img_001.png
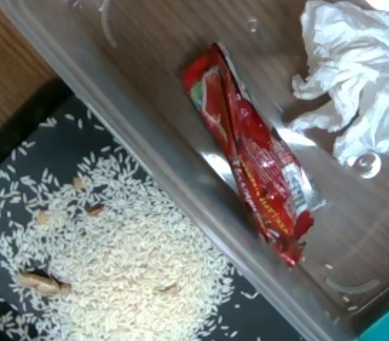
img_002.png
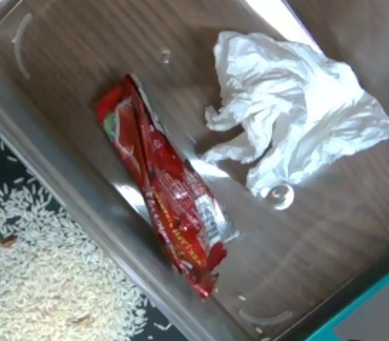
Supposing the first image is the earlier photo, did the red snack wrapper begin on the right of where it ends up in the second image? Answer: yes
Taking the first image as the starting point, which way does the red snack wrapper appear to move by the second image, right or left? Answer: left
